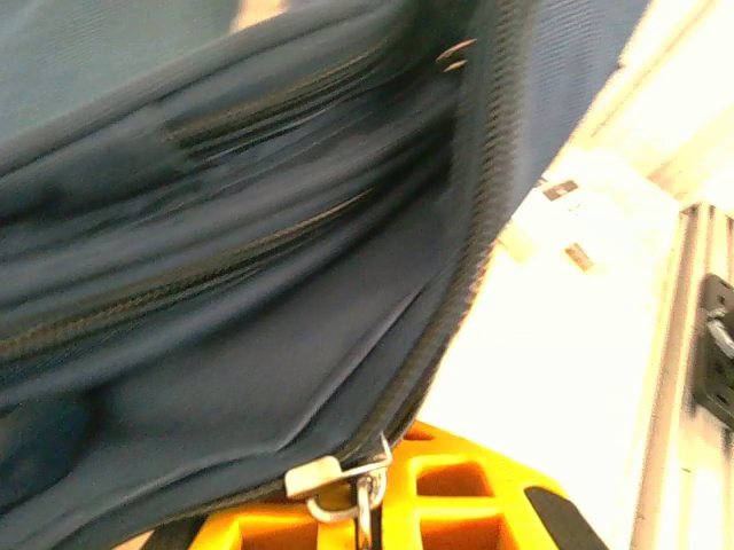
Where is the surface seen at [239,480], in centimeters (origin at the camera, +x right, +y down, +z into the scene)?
(-1.7, 2.8, 6.1)

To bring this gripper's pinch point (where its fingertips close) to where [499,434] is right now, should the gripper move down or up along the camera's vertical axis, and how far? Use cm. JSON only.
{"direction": "down", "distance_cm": 5.7}

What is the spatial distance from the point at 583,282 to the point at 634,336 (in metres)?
0.06

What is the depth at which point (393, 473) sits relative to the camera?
2.62 inches

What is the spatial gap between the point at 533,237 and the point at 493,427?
0.541ft

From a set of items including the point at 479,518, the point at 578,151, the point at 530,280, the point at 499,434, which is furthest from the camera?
the point at 578,151

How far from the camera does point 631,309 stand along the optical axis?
0.39 metres

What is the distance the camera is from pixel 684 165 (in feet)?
2.02

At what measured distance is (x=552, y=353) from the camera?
0.31m

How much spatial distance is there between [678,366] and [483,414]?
213mm

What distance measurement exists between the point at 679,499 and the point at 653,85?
53.2cm

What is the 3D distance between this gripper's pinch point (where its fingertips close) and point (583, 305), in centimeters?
32.2

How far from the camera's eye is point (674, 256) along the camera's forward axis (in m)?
0.48

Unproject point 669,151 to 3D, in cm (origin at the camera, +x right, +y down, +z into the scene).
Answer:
(42.4, -17.1, 61.6)

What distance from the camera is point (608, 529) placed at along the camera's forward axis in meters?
0.24

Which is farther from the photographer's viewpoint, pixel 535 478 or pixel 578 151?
pixel 578 151

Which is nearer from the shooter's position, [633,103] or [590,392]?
[590,392]

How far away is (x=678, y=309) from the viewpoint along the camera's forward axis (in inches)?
16.32

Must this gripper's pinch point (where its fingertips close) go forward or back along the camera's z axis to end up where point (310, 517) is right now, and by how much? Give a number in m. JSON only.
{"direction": "back", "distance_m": 0.035}

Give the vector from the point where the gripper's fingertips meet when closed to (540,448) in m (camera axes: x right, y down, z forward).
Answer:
(0.102, 0.067, 0.168)

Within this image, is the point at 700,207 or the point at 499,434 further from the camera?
the point at 700,207

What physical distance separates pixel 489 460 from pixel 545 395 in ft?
0.80

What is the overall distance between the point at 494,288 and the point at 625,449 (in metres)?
0.13

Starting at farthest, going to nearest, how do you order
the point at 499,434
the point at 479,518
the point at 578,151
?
1. the point at 578,151
2. the point at 499,434
3. the point at 479,518

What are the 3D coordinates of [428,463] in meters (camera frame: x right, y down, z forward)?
(0.010, 0.030, 0.071)

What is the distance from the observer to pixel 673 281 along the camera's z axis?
446 mm

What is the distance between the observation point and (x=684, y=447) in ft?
1.01
